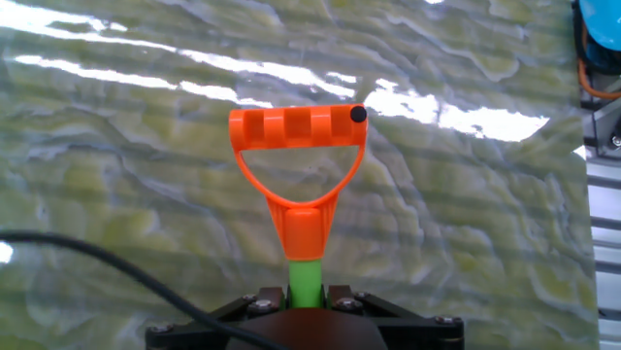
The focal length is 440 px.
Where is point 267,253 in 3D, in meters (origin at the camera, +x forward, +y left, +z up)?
(0.346, 0.036, -0.065)

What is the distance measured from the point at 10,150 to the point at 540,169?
1.476ft

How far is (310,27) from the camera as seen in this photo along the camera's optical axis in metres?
0.417

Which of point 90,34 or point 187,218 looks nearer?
point 187,218

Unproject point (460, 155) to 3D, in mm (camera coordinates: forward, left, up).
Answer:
(399, -134, 15)

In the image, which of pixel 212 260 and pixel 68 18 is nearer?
pixel 212 260

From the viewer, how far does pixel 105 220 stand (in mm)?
335

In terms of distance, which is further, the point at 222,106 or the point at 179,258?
the point at 222,106

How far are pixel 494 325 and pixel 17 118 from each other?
41.6 centimetres

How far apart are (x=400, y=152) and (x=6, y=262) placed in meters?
0.319

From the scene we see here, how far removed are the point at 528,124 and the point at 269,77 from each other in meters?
0.249

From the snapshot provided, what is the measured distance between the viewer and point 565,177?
0.408 m

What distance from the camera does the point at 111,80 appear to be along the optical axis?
1.217 feet

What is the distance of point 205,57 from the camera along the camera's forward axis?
391mm

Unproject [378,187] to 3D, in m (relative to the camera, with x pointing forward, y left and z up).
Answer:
(0.378, -0.056, -0.014)

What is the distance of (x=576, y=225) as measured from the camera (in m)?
0.395

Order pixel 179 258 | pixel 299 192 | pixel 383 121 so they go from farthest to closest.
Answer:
pixel 383 121 → pixel 299 192 → pixel 179 258

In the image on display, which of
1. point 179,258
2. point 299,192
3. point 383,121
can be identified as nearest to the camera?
point 179,258

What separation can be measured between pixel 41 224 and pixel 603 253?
465 mm

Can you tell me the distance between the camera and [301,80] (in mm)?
398

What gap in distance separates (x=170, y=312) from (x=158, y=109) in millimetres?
164

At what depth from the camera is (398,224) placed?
1.214ft

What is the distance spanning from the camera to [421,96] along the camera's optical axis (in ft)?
1.352
